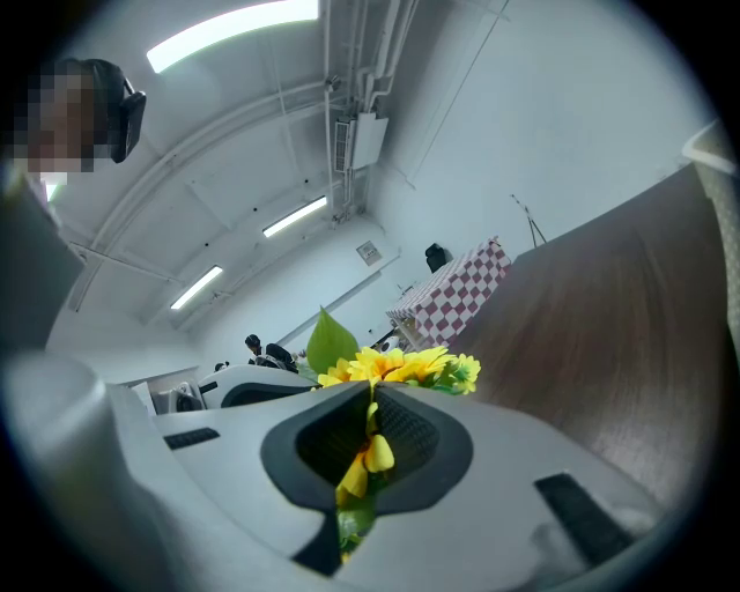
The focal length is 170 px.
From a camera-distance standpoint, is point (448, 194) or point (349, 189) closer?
point (448, 194)

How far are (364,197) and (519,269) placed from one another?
13.258ft

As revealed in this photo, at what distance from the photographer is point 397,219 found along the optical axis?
3451mm

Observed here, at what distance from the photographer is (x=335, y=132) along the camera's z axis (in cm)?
170.7

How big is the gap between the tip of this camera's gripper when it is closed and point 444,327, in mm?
1067

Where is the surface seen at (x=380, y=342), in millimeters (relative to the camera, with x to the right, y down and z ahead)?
(221, 1106, 3907)

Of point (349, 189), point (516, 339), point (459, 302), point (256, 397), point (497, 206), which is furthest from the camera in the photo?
point (349, 189)

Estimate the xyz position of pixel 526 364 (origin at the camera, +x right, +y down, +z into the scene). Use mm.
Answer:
(203, 92, 175)

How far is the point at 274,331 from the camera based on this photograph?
3472 millimetres

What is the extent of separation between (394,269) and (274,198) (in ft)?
9.706

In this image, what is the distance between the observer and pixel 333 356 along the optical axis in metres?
0.183

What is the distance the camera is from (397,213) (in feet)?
10.928

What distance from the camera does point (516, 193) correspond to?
4.542 feet

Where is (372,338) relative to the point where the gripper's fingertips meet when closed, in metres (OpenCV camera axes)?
(0.043, 0.941, 3.792)

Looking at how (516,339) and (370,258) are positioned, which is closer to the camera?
(516,339)

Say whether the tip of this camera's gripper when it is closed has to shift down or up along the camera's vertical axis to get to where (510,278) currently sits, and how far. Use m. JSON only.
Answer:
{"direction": "up", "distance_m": 0.100}

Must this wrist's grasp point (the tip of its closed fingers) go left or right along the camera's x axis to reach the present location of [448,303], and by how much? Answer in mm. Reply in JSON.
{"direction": "right", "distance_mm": 499}

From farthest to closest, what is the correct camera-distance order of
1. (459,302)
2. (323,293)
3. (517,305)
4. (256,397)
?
(323,293) > (459,302) > (517,305) > (256,397)

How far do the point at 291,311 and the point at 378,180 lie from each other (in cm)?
324.4

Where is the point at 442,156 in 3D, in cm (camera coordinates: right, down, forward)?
(90.0, -175.0, 179.8)

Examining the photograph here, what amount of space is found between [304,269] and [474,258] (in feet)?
11.364

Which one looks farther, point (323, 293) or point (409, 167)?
point (323, 293)

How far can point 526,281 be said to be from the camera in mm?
339

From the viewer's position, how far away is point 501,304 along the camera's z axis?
0.358m

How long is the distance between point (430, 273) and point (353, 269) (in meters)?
1.744

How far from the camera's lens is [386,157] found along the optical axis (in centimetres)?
251.5

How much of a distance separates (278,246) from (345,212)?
1693 mm
